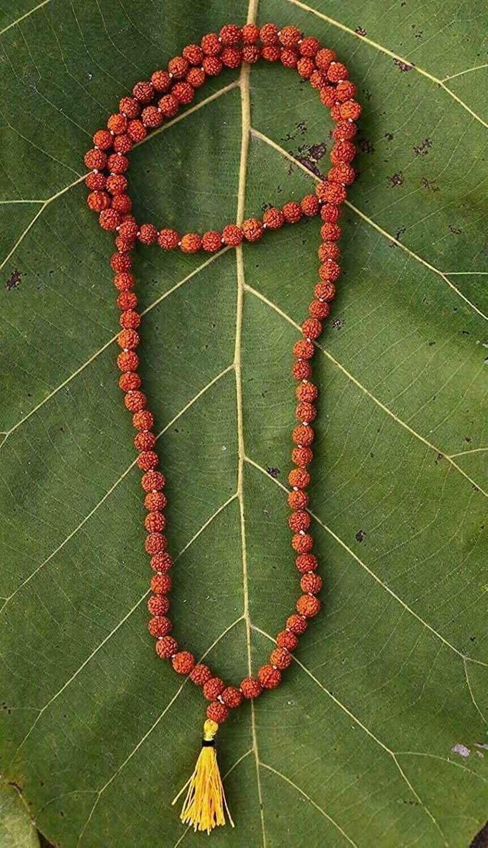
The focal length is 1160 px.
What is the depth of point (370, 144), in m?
0.428
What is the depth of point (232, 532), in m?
0.437
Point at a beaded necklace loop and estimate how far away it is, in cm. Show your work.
Pixel: (126, 232)
Edges: (209, 825), (227, 24)
Size in pixels = √((227 - 209)² + (825 - 24)²) = 801 px
Physical size ≈ 29.6 cm
Distance = focal length × physical size / size in pixels = 1160 × 29.6 / 801 = 42.9 cm
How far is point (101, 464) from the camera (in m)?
0.436
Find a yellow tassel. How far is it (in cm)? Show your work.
Pixel: (205, 788)
Edges: (202, 829), (209, 719)
Size in pixels = √((209 - 202)² + (829 - 719)²) = 110 px
Physical size ≈ 4.1 cm
Distance = focal length × physical size / size in pixels = 1160 × 4.1 / 110 = 43.2 cm
